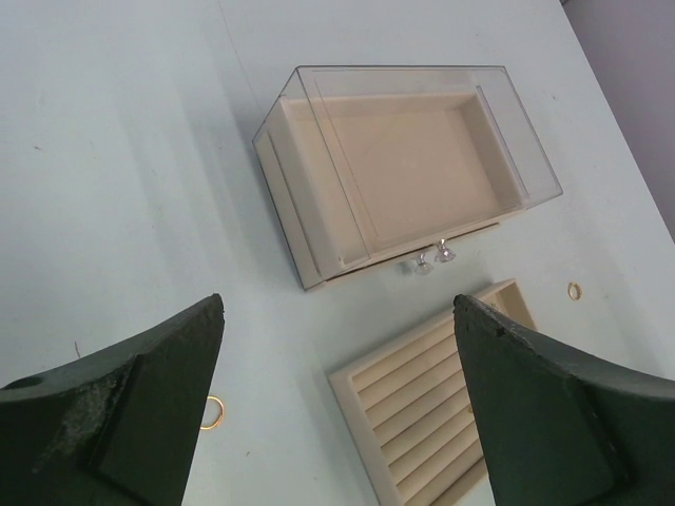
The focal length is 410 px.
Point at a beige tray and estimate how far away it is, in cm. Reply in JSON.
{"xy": [402, 395], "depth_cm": 34.0}
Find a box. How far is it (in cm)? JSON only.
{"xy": [387, 160], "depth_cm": 36.4}
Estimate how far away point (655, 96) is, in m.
0.723
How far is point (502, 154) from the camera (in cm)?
41.0
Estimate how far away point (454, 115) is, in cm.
42.6
